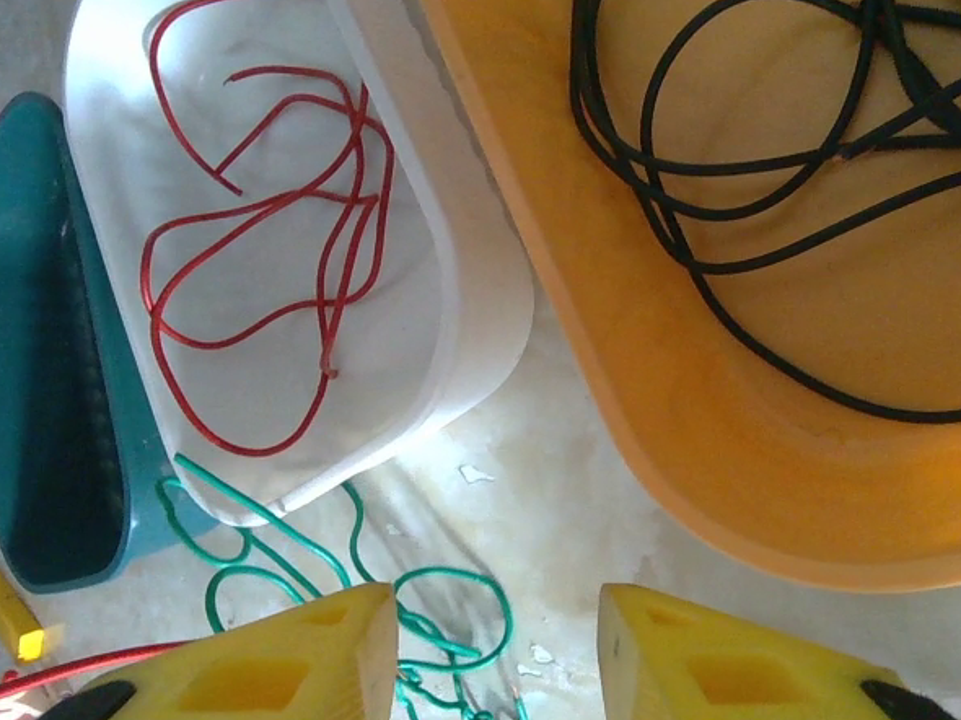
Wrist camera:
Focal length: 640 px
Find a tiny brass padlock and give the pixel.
I'd need a view that shows the tiny brass padlock, and this one doesn't.
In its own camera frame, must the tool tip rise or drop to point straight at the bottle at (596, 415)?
I can't find the bottle in this picture.
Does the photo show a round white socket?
No
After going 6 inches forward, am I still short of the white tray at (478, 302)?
No
